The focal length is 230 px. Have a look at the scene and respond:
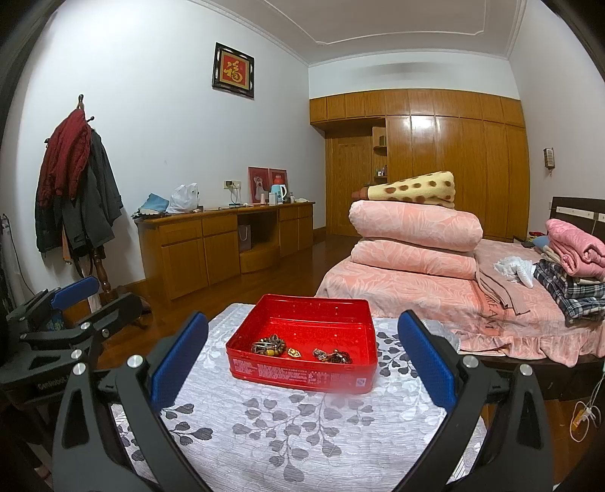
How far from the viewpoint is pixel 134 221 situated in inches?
61.21

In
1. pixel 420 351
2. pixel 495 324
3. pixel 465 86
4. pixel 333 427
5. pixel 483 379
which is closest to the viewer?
pixel 483 379

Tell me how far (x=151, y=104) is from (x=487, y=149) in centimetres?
400.9

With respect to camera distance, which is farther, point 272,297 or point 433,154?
point 433,154

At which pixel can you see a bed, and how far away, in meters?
(416, 288), 0.858 meters

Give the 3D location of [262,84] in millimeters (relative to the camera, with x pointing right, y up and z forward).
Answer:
(-547, 2215, 2543)

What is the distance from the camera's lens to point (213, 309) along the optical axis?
60.88 inches

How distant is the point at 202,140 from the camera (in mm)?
2015

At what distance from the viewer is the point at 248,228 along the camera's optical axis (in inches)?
85.74

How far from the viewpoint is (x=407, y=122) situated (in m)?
2.814

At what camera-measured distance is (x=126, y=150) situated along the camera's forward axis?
1362 mm

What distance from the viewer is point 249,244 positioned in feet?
7.284

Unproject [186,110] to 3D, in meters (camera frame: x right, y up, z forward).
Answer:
(-1.135, 1.340, 1.770)

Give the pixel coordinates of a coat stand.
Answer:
[98, 268]

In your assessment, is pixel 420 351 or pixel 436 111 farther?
pixel 436 111

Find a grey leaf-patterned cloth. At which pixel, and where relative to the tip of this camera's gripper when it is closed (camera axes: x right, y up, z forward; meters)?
[287, 428], offset (-0.023, -0.217, 0.126)

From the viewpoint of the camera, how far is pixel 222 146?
2245 millimetres

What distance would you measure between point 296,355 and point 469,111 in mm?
3713

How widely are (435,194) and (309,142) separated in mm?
3197

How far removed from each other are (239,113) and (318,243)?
7.077ft

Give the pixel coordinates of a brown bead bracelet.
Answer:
(269, 344)

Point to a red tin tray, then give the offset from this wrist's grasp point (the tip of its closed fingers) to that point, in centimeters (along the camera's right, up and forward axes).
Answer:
(318, 307), offset (3.4, -10.2, 40.9)
